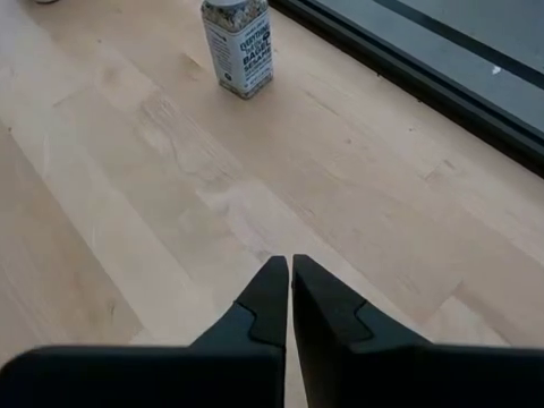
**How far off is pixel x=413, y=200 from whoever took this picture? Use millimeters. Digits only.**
291

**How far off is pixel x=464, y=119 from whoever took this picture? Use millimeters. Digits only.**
317

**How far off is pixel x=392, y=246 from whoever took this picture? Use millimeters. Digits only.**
275

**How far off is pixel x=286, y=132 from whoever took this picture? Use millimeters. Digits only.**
329

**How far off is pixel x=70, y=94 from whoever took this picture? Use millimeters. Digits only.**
368

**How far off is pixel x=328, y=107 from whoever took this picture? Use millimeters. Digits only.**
339

